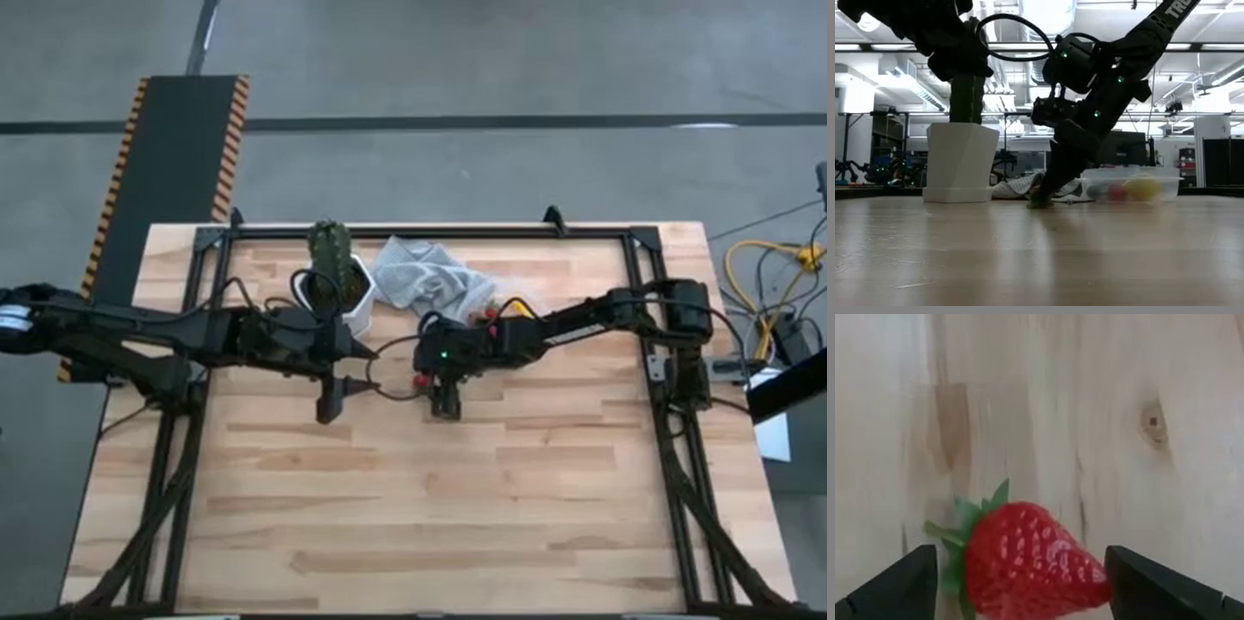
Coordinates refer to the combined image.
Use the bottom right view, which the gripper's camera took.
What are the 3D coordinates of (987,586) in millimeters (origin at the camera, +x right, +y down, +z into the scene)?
(-14, 32, 105)

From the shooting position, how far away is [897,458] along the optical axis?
12.9 centimetres

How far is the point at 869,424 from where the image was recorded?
0.132 m

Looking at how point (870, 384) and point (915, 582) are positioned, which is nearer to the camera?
point (915, 582)

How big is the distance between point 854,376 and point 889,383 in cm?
1.3

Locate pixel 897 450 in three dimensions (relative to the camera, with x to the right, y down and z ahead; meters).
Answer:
(-0.047, -0.005, 0.129)

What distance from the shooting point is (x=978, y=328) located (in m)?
0.147

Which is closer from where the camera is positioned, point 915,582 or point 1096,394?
point 915,582

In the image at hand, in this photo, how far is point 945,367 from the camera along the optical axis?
141 mm

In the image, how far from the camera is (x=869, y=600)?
0.067m

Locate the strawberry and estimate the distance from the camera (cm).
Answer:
[1028, 566], 10.4 cm

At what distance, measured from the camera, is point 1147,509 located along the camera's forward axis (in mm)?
131

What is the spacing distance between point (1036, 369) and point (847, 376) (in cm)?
6.6

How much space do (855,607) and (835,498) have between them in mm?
69

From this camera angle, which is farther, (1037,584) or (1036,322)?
(1036,322)

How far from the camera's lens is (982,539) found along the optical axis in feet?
0.360

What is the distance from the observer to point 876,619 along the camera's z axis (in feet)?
0.199

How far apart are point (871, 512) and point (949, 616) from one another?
40 millimetres
